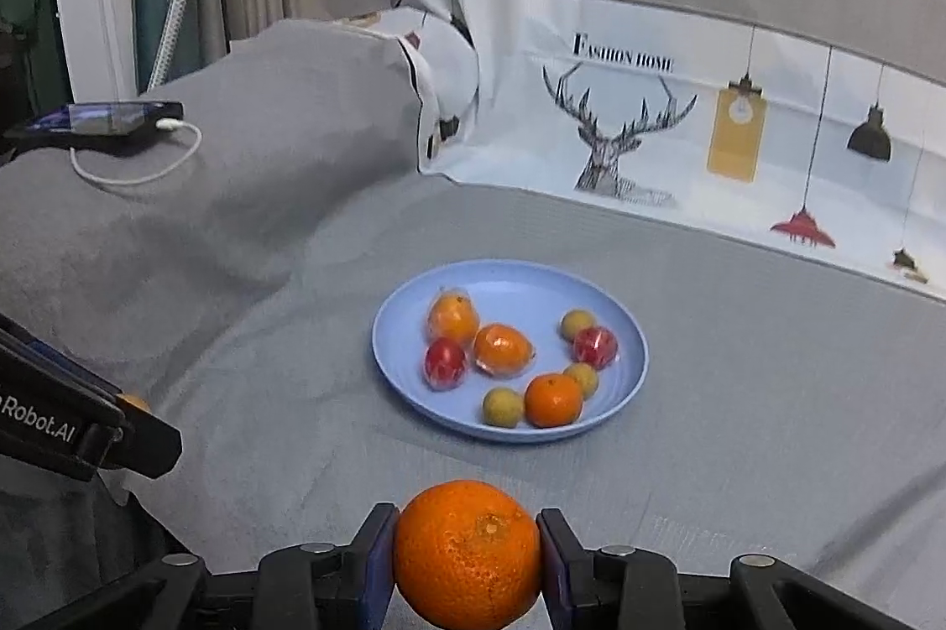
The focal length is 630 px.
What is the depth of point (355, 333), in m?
0.473
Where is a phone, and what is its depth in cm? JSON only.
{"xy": [100, 117], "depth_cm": 39.5}
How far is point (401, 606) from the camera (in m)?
0.311
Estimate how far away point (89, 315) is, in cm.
33.9
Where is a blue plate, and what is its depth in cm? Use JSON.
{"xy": [610, 407], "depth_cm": 41.3}
